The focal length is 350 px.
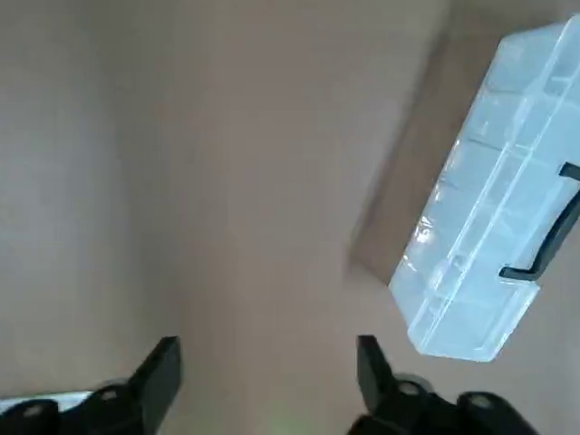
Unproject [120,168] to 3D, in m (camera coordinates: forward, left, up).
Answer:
(0.409, 0.199, 0.060)

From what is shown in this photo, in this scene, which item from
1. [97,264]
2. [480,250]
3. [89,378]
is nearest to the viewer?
[480,250]

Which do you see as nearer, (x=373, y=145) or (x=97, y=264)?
(x=373, y=145)

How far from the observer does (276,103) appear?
1.291ft

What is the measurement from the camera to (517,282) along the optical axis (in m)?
0.393

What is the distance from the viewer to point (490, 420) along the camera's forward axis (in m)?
0.085

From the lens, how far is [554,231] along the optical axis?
1.175 feet

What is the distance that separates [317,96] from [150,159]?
0.206 meters

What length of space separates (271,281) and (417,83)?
308 millimetres

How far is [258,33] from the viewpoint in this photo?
364 mm

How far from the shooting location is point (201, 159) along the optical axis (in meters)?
0.412

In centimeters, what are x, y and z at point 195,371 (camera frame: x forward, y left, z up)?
(54.3, 14.9, -23.7)

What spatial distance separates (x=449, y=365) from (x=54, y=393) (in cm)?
63.1

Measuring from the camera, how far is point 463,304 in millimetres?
420

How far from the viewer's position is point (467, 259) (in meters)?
0.374

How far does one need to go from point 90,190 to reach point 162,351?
0.358m

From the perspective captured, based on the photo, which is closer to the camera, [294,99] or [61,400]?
[294,99]

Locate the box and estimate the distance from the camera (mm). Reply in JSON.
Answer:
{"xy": [493, 263], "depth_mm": 398}
